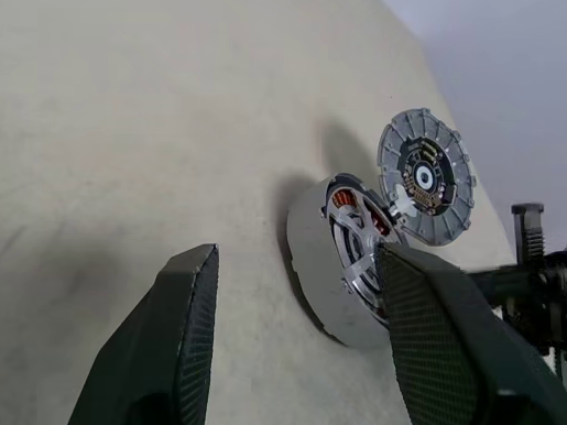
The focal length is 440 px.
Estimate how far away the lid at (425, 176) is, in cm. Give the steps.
Actual span ≈ 8.5 cm
Opposite edges: (404, 111), (448, 242)
Span in the image = √((448 − 404)² + (242 − 111)²) = 138 px
Distance from the camera = focal length × actual span / span in the image = 440 × 8.5 / 138 = 27.1 cm
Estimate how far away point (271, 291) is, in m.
0.186
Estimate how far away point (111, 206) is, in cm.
14.4
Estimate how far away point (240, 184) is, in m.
0.199
